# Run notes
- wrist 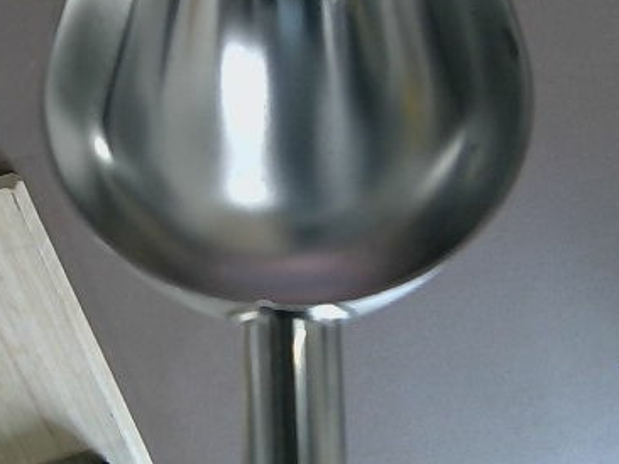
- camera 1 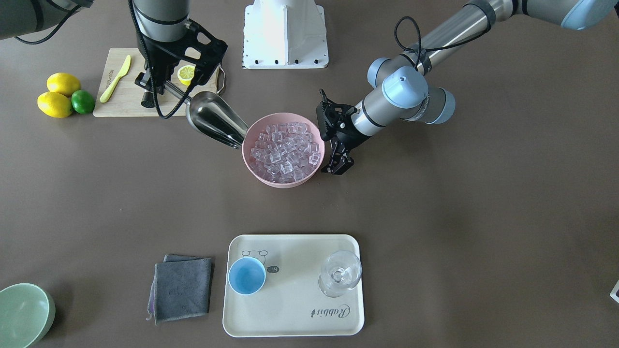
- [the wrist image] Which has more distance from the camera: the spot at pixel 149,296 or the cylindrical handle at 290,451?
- The spot at pixel 149,296
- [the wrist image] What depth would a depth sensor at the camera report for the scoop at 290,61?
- Roughly 11.7cm
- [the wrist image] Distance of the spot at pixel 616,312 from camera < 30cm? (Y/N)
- N
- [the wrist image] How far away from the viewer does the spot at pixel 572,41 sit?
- Roughly 35.6cm
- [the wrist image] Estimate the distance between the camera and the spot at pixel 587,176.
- Roughly 39.2cm
